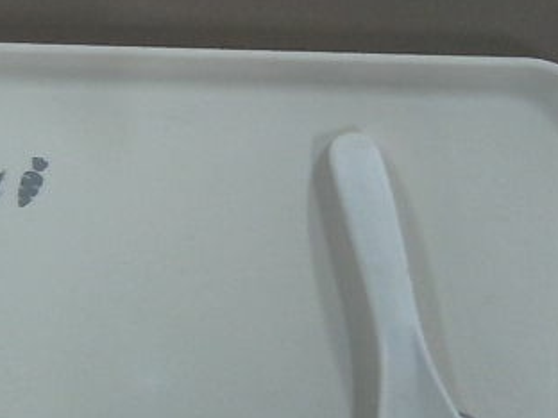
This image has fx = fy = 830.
<question>Say the depth of the spot at (263,154). (in centimetres)</question>
<answer>Roughly 27.9 cm from the viewpoint.</answer>
<question>depth of the spot at (367,200)
(in centimetres)</question>
<answer>Estimated at 28.3 cm.</answer>
<question>Depth reading at the spot at (333,111) in centimetres?</question>
<answer>27.9 cm.</answer>
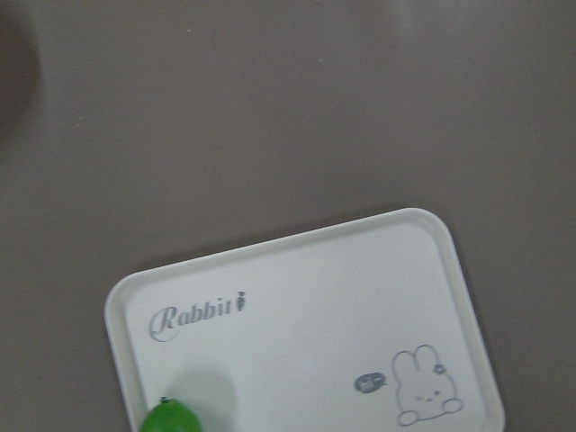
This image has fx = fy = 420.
<question>Say the depth of the spot at (85,18). (in centimetres)</question>
<answer>Roughly 38.4 cm from the viewpoint.</answer>
<question>depth of the spot at (364,182)
(in centimetres)</question>
<answer>Estimated at 38.3 cm.</answer>
<question>Depth reading at the spot at (5,59) in centimetres?</question>
<answer>37.6 cm.</answer>
